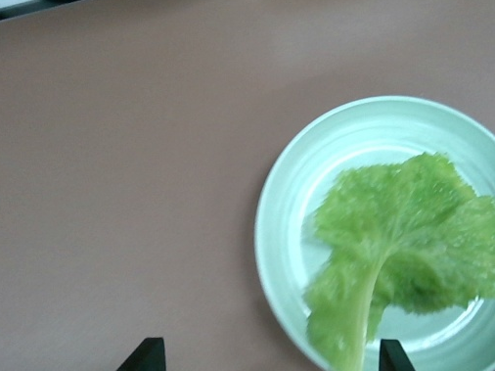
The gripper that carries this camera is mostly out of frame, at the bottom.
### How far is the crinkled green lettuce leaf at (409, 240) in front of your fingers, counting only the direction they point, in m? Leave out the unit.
0.09

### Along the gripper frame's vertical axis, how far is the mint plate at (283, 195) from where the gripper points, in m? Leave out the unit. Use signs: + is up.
0.07

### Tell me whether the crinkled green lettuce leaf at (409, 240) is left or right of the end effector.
right

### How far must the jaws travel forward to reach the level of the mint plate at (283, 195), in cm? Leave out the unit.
9

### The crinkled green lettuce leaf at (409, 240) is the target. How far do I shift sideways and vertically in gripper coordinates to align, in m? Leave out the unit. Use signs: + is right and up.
[0.08, 0.04]

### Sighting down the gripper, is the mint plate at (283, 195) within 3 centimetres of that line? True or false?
false

